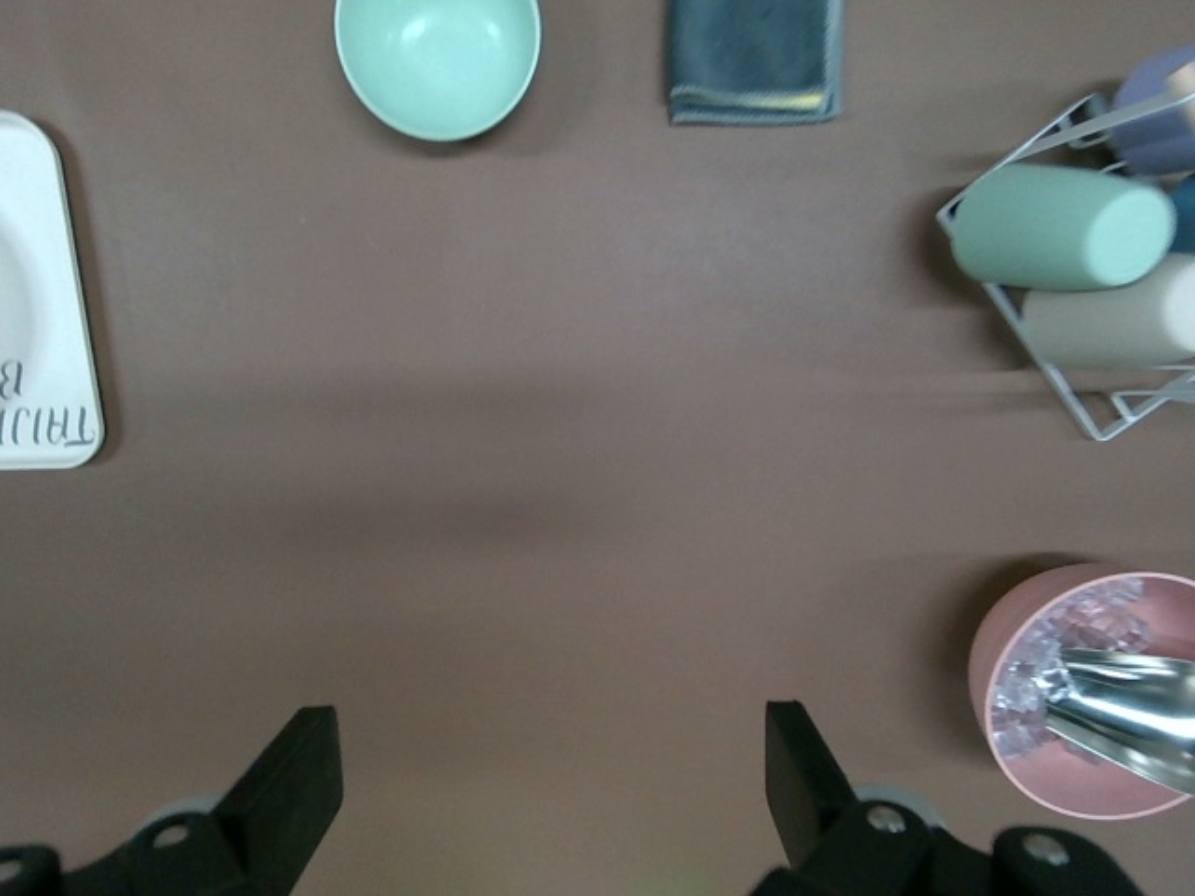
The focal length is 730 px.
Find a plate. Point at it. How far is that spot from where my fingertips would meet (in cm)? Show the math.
Where the fingertips would meet: pixel (554, 713), depth: about 16.4 cm
Plate: pixel (51, 419), depth: about 57.4 cm
Forward = object depth - fingertip depth = 57.4 - 16.4 = 41.0 cm
Right of the fingertips: about -43.1 cm
Down from the fingertips: about -8.5 cm
Straight-line distance = sqrt(forward^2 + right^2 + down^2) = sqrt(41.0^2 + (-43.1)^2 + (-8.5)^2) = 60.1 cm
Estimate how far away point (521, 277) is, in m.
0.553
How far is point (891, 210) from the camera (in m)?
0.541
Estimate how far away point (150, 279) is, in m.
0.556
